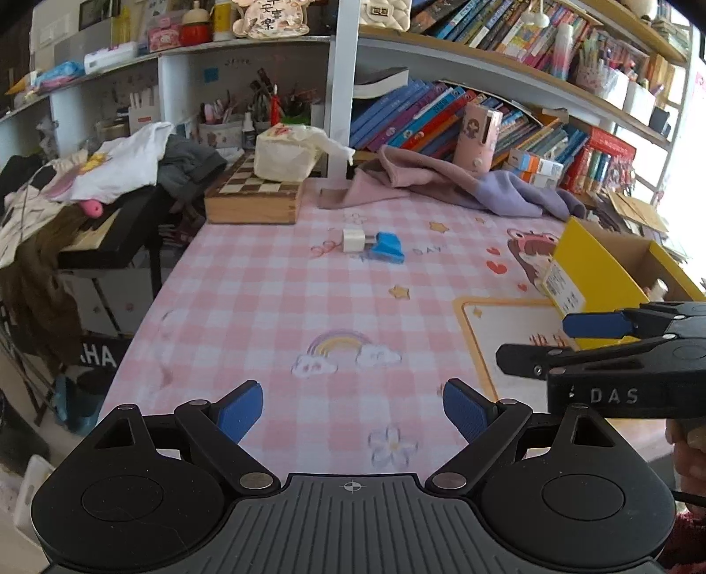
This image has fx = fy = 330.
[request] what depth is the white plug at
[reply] 17.2 in
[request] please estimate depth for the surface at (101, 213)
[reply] 17.6 in
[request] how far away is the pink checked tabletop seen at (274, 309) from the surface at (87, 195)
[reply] 18.2 in
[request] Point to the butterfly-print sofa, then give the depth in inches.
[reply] not found
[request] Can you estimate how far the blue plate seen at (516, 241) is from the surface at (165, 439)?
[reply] not in view
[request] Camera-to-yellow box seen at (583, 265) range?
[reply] 13.8 in
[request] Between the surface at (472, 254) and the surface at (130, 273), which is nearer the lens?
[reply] the surface at (472, 254)
